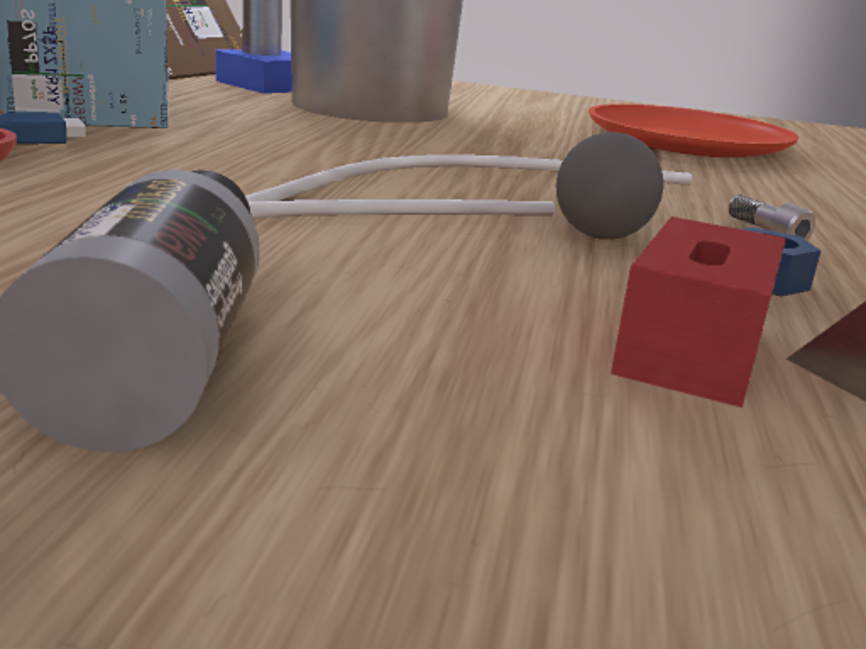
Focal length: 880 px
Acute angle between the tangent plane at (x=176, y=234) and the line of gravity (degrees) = 62
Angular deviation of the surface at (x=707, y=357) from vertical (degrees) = 0
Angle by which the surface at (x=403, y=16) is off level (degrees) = 88
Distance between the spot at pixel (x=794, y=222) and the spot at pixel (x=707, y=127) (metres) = 0.319
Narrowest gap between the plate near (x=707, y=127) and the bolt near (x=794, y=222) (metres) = 0.150
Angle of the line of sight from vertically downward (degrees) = 68
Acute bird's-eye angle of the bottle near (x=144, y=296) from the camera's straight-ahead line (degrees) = 4
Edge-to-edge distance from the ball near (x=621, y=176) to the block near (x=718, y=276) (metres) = 0.064
